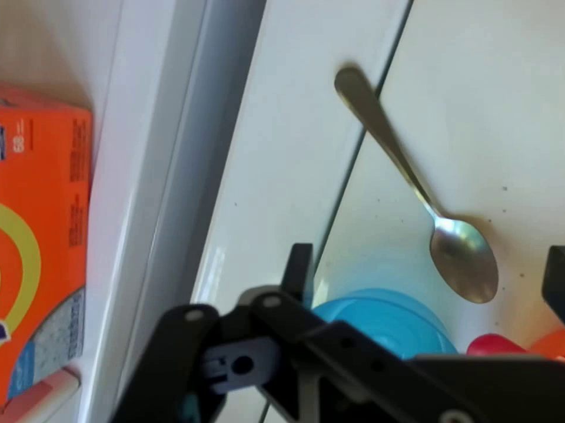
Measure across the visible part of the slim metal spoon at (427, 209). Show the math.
Real size ≈ 16.9 cm
Edge pixels: (334, 81), (492, 298)
Apparent size = sqrt((492 - 334)^2 + (298 - 81)^2) = 268 px
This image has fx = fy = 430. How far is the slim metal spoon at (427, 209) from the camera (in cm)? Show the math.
Distance from the camera = focal length * real size / apparent size = 430 * 16.9 / 268 = 27.1 cm
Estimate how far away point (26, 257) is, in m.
0.294
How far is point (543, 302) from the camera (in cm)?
26.5
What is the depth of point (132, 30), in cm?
29.4
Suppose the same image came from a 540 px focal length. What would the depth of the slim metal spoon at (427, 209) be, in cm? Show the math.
Distance from the camera = focal length * real size / apparent size = 540 * 16.9 / 268 = 34.1 cm
